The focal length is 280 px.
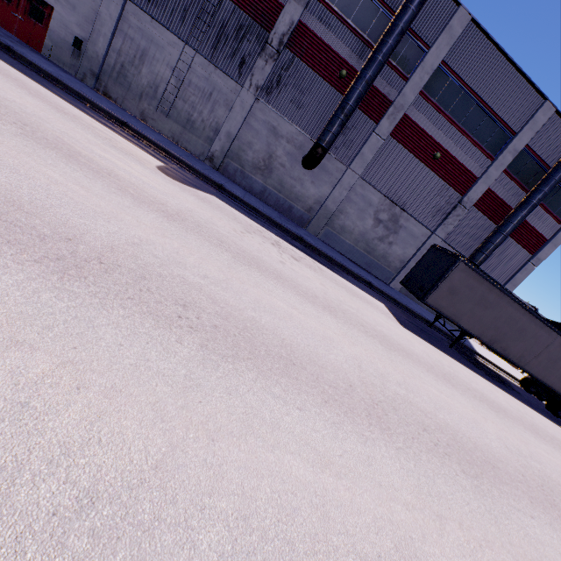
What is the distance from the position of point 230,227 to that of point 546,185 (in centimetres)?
2097

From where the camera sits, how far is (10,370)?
6.94 ft

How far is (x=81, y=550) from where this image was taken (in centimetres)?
158

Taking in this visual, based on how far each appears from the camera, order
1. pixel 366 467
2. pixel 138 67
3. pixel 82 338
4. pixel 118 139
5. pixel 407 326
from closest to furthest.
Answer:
pixel 82 338 → pixel 366 467 → pixel 118 139 → pixel 407 326 → pixel 138 67

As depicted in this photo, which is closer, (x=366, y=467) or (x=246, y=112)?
(x=366, y=467)

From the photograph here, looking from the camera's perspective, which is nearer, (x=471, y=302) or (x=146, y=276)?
(x=146, y=276)

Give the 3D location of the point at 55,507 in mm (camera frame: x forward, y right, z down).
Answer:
(1661, -1332, 1342)

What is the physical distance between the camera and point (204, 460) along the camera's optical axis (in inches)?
94.7

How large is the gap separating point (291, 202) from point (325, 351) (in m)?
15.2

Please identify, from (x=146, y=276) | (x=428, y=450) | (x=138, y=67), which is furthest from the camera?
(x=138, y=67)

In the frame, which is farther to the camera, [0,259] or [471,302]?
[471,302]

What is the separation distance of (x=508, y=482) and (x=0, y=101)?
13945mm

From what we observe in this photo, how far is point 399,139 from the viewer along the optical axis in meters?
18.1

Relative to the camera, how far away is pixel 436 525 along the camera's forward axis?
3.39 meters

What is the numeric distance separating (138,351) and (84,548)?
160 centimetres

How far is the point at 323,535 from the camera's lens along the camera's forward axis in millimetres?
2473

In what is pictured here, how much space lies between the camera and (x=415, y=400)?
629 centimetres

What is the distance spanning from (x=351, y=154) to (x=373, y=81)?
13.2 ft

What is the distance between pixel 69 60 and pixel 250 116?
1032 cm

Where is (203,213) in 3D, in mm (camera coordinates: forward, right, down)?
(8898, -2433, -2127)

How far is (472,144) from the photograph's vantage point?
60.5 ft

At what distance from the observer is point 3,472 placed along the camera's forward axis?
1654 millimetres

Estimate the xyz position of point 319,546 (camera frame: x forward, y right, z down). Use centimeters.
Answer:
(237, 33, 225)
